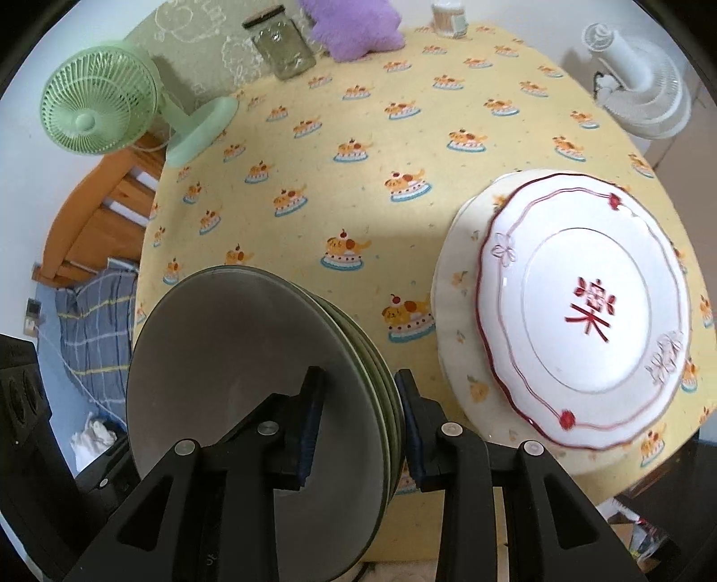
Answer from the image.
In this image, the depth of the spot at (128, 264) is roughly 73 centimetres.
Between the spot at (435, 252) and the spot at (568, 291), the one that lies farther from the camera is the spot at (435, 252).
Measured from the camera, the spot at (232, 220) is 28 centimetres away.
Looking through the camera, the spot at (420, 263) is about 21 centimetres away.
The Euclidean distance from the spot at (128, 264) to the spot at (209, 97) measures 68 centimetres.
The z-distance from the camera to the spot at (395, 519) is 16 centimetres.
